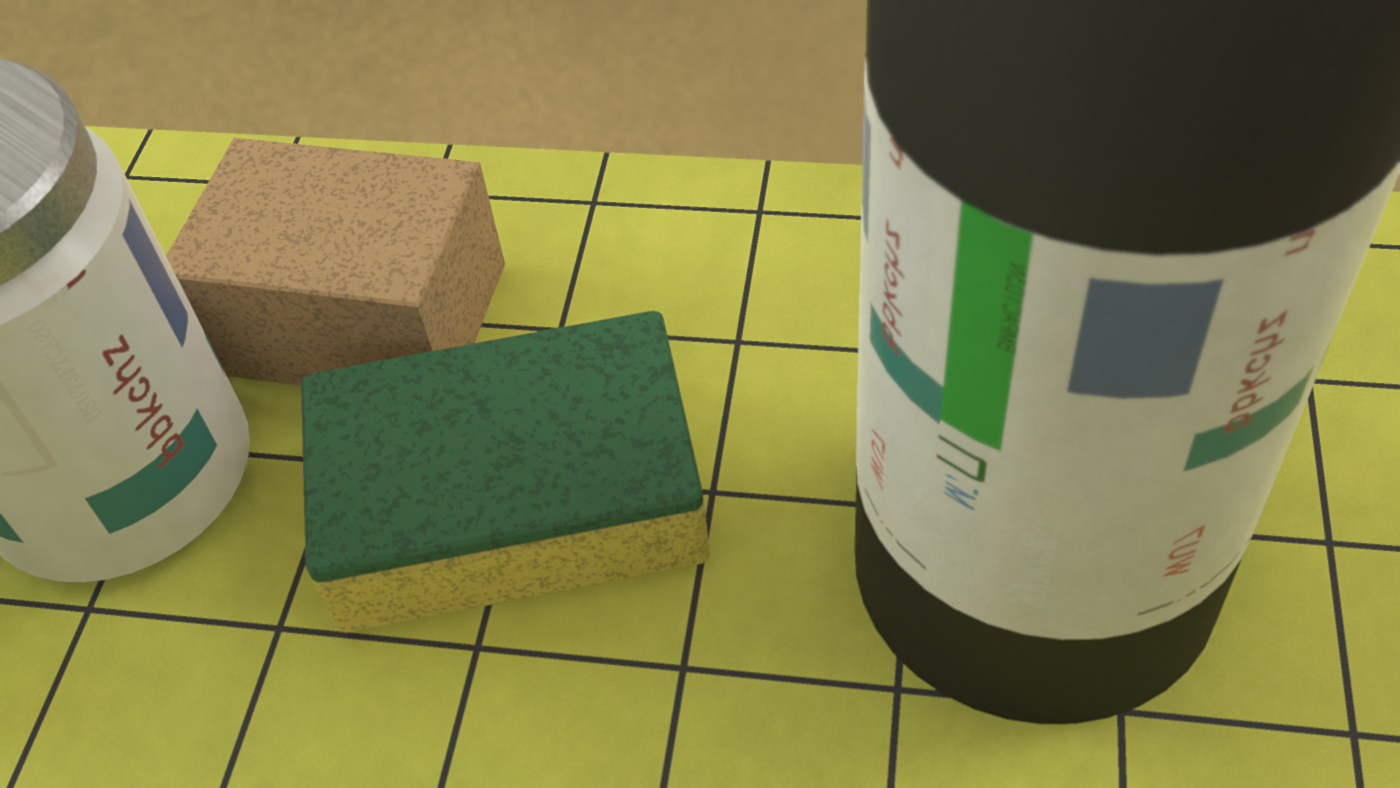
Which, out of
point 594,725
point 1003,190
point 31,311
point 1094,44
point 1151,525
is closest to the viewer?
point 1094,44

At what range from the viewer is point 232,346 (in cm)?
41.0

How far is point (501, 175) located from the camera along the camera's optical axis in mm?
466

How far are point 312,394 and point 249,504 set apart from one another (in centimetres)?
4.0

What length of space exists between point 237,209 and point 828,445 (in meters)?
0.169

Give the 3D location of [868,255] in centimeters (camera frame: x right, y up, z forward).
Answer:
(3.1, 2.5, 27.4)

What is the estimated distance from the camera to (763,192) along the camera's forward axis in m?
0.454

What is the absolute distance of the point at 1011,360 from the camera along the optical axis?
0.249 meters

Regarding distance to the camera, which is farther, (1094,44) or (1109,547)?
(1109,547)

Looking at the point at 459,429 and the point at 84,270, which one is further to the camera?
the point at 459,429

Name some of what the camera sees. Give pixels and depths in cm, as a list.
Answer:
- sponge (498, 472): 35.9 cm

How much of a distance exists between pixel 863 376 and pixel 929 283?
5.5cm

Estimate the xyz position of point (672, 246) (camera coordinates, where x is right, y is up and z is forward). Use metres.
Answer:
(-0.008, 0.043, 0.442)

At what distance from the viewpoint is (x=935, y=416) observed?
0.275 metres

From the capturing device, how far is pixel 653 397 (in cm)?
37.0

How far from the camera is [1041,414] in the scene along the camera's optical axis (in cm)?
25.6

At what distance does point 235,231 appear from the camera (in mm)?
399

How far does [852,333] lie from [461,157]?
0.141m
